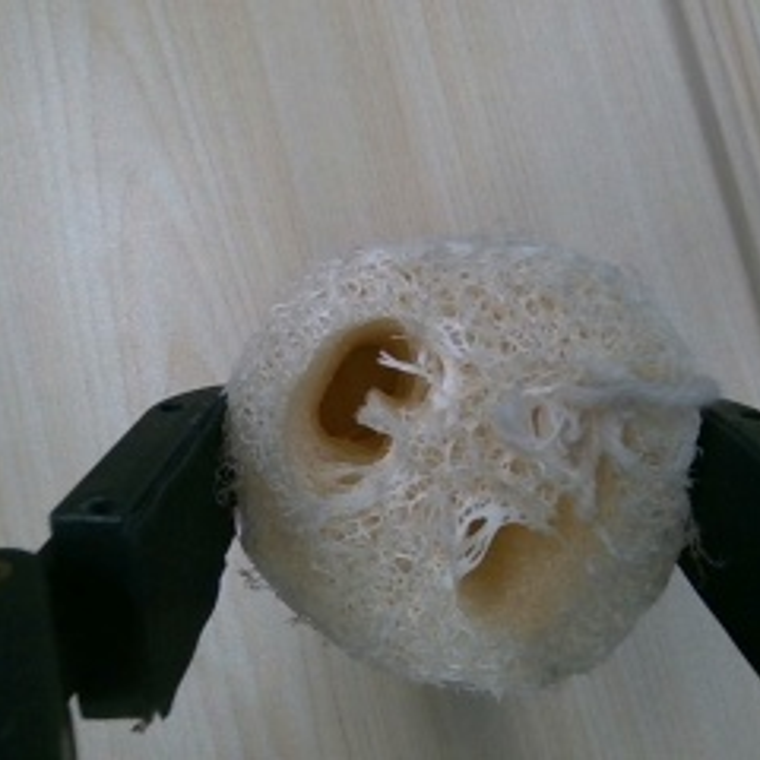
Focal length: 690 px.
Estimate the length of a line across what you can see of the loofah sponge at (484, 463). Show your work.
Physical size ~ 6.0 cm
Opposite edges: (230, 413), (686, 504)
Size in pixels = sqrt((686 - 230)**2 + (504 - 413)**2) = 465 px
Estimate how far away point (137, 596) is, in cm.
6.8
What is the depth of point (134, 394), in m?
0.164
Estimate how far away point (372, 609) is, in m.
0.085
